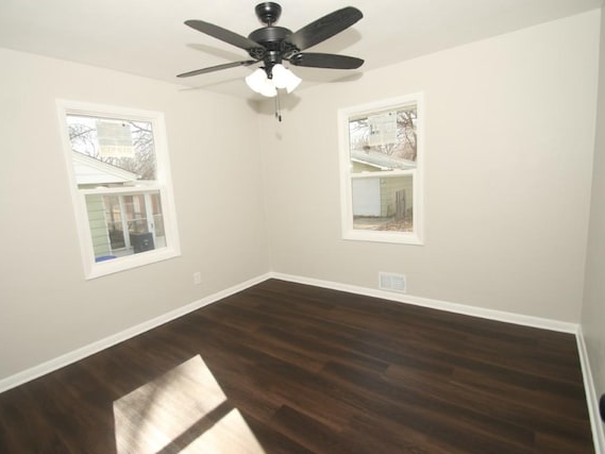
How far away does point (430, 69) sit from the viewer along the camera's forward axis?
2.87 m

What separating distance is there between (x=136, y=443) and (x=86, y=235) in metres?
1.76

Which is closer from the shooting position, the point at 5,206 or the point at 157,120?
the point at 5,206

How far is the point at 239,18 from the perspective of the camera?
2.05 meters

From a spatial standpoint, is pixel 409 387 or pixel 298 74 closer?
pixel 409 387

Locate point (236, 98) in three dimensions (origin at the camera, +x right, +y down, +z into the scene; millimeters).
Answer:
(-841, -1642, 3869)

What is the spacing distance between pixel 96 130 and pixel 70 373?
2.08 meters

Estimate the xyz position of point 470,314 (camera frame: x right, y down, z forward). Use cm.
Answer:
(165, 85, 298)

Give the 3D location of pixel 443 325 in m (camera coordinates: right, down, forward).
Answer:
(1.31, 0.91, 2.81)

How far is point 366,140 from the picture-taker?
11.3ft

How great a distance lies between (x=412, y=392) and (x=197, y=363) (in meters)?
1.63

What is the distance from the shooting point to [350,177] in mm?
3602

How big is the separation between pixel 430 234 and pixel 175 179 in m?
2.74

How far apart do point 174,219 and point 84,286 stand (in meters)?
1.02

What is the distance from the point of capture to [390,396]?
77.7 inches

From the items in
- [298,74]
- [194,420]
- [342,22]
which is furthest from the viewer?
[298,74]

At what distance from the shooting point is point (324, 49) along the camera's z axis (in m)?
2.59

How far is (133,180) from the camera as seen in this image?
3051mm

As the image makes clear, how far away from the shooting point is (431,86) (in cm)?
288

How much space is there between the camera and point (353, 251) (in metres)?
3.67

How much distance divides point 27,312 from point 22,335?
0.18 meters

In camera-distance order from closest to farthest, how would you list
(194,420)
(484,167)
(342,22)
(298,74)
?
(342,22) → (194,420) → (484,167) → (298,74)

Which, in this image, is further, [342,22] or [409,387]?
[409,387]
